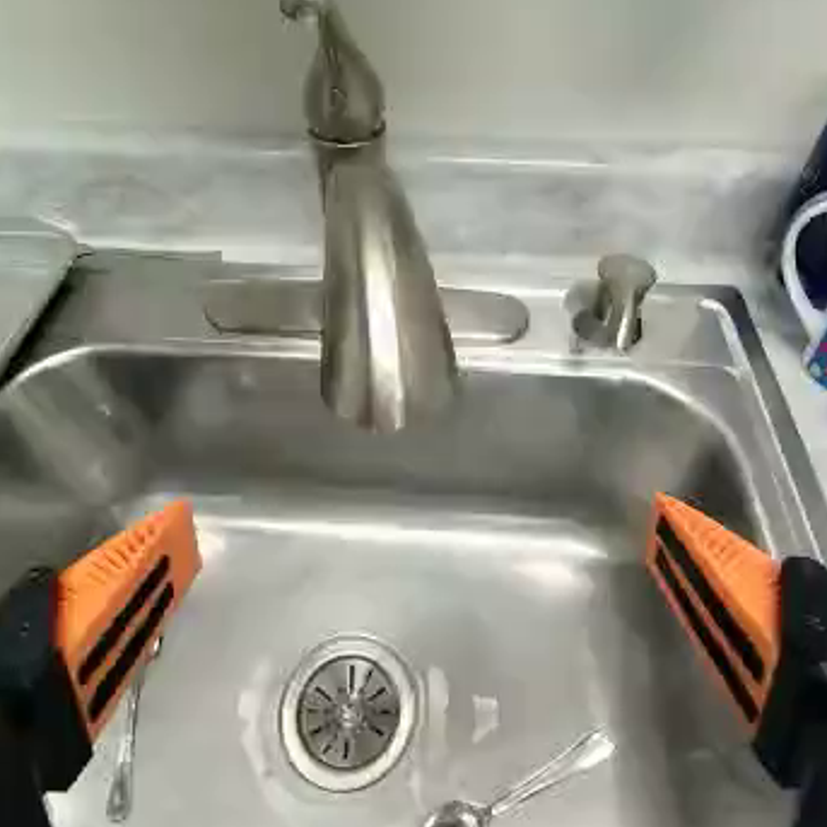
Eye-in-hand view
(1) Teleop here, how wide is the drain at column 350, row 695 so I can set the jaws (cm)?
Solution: The true width of the drain at column 350, row 695 is 11.2 cm.
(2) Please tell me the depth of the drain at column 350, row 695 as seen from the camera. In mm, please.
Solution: The drain at column 350, row 695 sits 484 mm from the camera.
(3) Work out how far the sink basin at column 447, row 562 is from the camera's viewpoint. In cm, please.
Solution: From the viewpoint of this photo, the sink basin at column 447, row 562 is 54.7 cm away.
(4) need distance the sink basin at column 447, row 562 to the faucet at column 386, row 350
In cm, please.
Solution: The distance separating the sink basin at column 447, row 562 and the faucet at column 386, row 350 is roughly 32.9 cm.
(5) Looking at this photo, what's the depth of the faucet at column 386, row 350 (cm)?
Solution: In camera coordinates, the faucet at column 386, row 350 has a depth of 28.0 cm.
